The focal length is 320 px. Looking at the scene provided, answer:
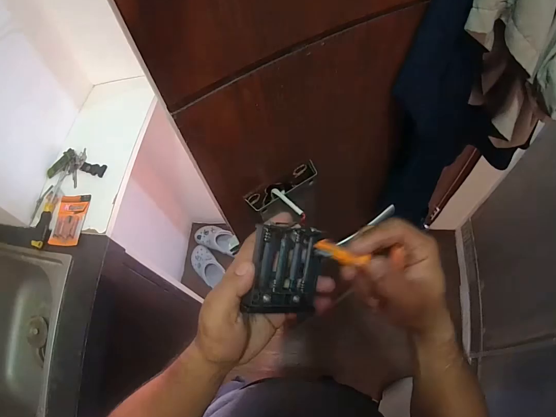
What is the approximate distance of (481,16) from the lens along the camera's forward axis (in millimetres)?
202

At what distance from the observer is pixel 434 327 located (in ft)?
0.783

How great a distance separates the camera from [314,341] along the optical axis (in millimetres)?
1149

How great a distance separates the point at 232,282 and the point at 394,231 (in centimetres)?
13.4

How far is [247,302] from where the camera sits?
25.4cm

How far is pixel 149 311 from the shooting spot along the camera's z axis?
2.297 ft

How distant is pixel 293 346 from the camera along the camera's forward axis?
1.159 m

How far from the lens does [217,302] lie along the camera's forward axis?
243mm

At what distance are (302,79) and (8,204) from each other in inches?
27.31

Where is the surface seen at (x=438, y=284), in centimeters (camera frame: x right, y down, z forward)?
(13.1, 6.1, 23.0)

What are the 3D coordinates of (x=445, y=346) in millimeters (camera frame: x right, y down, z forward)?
(163, 131, 254)

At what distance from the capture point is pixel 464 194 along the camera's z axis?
1229 mm

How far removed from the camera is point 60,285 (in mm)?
480

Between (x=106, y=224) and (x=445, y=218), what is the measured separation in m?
1.330

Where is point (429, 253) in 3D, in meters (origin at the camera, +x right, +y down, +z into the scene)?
(0.125, 0.037, 0.239)
